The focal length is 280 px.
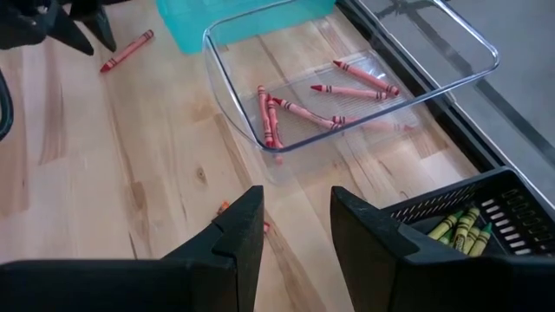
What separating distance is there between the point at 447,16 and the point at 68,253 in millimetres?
438

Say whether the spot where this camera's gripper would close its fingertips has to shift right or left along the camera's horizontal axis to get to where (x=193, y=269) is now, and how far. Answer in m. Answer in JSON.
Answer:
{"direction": "left", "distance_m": 0.021}

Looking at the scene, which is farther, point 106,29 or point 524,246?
point 106,29

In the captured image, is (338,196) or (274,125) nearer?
(338,196)

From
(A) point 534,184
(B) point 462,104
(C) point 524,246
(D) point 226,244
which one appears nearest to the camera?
(D) point 226,244

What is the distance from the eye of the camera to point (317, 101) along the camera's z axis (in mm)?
344

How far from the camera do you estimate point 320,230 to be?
0.275 metres

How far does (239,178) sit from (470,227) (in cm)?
23.0

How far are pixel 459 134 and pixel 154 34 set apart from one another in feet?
1.378

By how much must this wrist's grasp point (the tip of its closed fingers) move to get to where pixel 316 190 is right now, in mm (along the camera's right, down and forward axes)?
(33, 19, 185)

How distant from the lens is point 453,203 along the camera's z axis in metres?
0.267

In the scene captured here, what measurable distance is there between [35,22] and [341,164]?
0.978 feet

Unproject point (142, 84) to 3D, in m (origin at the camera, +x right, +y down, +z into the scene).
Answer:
(-0.170, -0.089, 0.361)

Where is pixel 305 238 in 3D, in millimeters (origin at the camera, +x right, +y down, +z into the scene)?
(30, 82, 271)

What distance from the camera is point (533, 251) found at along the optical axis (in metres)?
0.241

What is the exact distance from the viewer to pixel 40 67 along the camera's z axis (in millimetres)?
375

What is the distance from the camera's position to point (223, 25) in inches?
14.53

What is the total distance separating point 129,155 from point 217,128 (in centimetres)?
10.1

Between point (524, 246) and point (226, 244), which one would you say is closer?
point (226, 244)

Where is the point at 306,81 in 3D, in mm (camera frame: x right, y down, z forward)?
(41, -93, 361)

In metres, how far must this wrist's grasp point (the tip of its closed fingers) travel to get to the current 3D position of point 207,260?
0.058

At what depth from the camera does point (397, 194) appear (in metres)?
0.292

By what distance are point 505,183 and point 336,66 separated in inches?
8.91

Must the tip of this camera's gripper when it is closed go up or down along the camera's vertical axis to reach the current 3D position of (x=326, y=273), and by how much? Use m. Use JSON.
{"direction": "down", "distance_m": 0.091}

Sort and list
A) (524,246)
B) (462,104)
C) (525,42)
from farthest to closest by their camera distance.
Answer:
1. (525,42)
2. (462,104)
3. (524,246)

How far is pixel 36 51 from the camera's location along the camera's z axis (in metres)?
0.389

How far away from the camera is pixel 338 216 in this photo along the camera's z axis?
0.309ft
